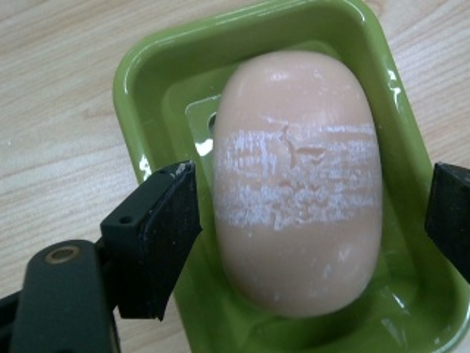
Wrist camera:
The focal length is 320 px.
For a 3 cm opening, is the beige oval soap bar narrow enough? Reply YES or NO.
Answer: NO
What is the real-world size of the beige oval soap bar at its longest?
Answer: 8.7 cm
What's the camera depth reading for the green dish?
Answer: 11.3 cm
